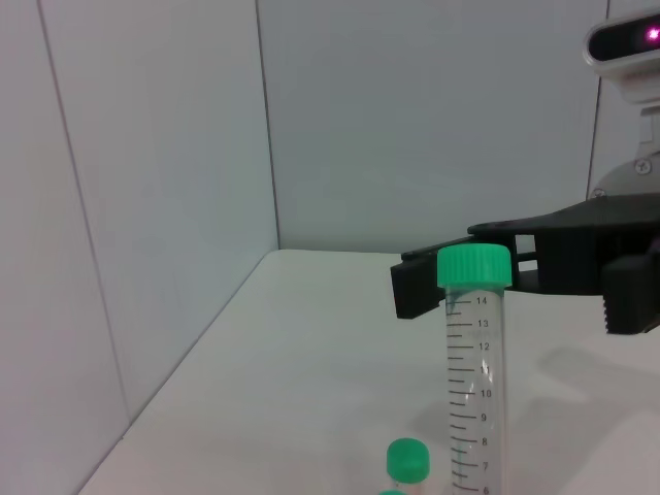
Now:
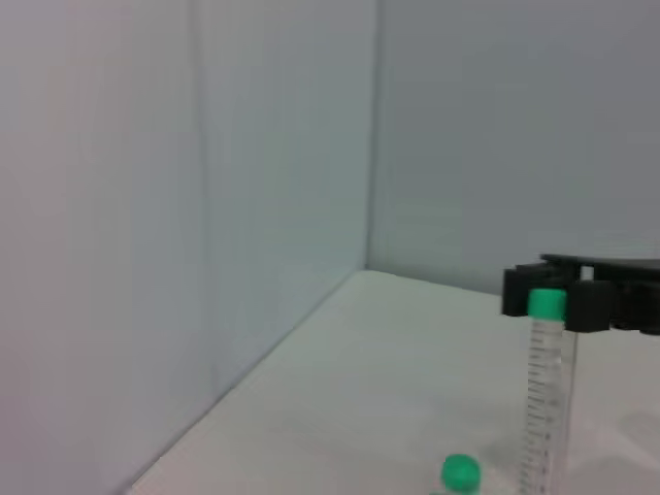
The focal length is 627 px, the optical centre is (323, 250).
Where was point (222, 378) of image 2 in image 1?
[135, 396]
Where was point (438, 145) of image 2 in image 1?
[331, 109]
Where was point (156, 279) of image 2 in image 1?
[31, 303]
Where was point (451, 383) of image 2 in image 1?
[380, 353]
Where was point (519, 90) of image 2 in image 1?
[404, 41]
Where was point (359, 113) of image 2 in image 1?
[242, 85]
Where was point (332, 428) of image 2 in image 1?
[265, 426]
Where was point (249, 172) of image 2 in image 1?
[125, 164]
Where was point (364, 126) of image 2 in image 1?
[250, 98]
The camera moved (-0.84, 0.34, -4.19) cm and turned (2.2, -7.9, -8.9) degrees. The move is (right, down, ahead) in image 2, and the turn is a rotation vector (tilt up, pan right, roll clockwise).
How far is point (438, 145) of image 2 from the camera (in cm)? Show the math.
In image 1: (331, 109)
Lens distortion: small
Corrected for the turn = (331, 109) rotated by (-2.2, 7.9, 8.9) degrees = (438, 142)
Shift in y = 142 - 145 = -3 px, too small to triangulate
Depth by eye ≈ 76.6 cm
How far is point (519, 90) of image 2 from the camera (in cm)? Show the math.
In image 1: (404, 41)
Lens distortion: small
Corrected for the turn = (404, 41) rotated by (-2.2, 7.9, 8.9) degrees = (523, 83)
Shift in y = 83 - 90 = -7 px, too small to triangulate
Depth by eye ≈ 70.5 cm
